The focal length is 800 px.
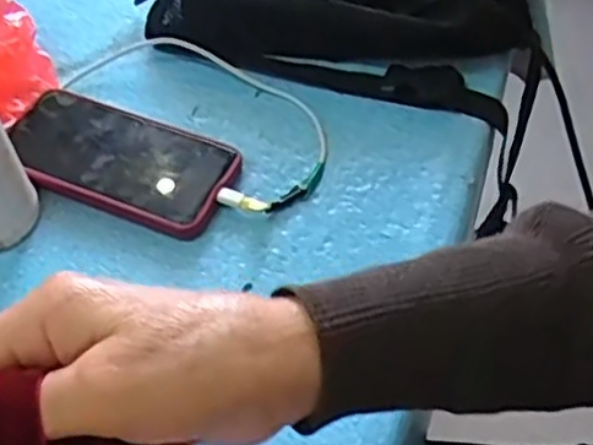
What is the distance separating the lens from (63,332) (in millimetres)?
262

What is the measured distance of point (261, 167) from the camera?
0.541m

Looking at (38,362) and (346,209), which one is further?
(346,209)

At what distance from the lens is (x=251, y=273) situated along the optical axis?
1.606 feet

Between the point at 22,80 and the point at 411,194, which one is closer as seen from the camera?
the point at 411,194

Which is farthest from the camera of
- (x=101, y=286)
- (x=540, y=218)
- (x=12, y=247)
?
(x=12, y=247)

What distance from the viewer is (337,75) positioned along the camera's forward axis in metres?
0.591

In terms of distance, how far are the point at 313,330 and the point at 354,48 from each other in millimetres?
357

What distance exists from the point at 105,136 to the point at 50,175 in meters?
0.047

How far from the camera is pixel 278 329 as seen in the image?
26.7cm

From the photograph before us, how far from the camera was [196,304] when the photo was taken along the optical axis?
26.7 cm

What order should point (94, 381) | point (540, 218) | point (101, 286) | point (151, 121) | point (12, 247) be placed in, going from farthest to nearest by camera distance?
1. point (151, 121)
2. point (12, 247)
3. point (540, 218)
4. point (101, 286)
5. point (94, 381)

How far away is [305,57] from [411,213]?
0.160 meters

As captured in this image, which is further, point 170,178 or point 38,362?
point 170,178

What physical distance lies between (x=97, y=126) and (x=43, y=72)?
0.088m

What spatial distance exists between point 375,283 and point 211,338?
0.067 m

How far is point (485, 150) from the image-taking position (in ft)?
1.794

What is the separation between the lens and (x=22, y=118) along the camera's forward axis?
55.7 cm

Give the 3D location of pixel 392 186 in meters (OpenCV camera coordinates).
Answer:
(0.063, -0.023, 0.527)

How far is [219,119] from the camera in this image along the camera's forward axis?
0.568 metres

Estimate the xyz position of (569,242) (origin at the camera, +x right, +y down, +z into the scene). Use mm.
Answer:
(106, 8, 313)

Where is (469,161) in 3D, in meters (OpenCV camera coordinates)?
(0.115, -0.041, 0.532)

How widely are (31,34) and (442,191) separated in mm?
326
